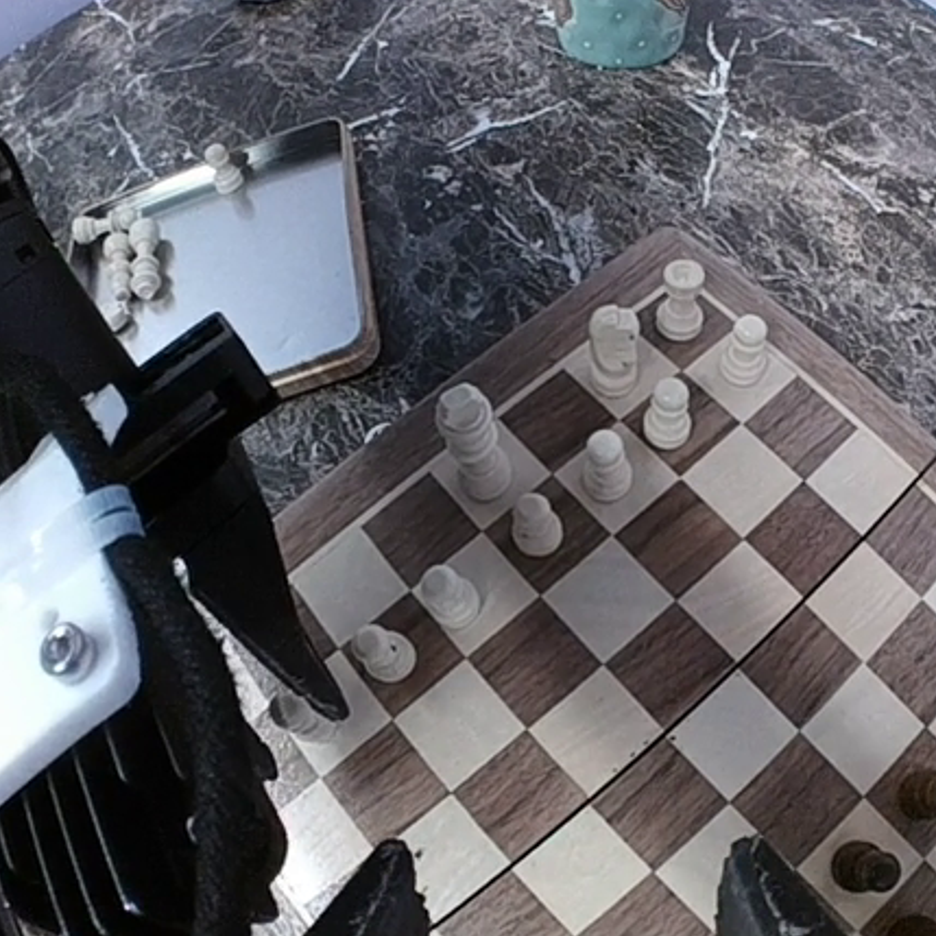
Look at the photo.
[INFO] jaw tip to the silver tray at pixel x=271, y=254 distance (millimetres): 328
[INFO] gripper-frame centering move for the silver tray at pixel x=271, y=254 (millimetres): 147 left; 51 up
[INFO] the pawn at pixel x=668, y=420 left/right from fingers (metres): 0.03 right
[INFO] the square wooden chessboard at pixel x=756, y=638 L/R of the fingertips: right
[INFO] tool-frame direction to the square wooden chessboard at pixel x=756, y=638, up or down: down
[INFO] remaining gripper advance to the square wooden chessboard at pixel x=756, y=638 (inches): 5
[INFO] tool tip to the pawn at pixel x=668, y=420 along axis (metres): 0.17
